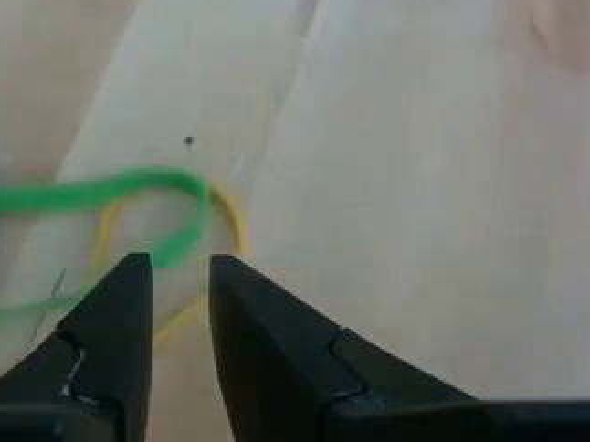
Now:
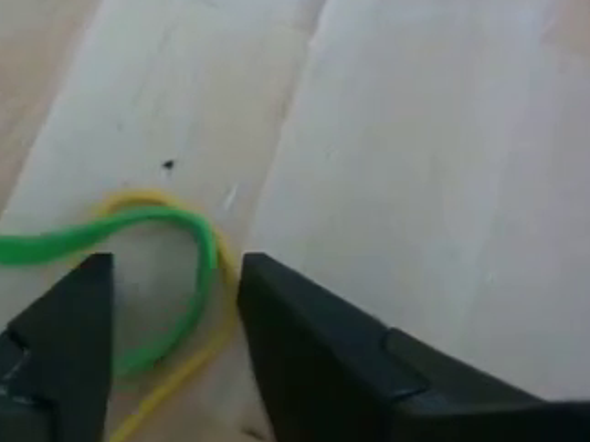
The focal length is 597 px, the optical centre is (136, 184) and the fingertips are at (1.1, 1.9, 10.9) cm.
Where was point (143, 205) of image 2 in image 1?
[167, 177]
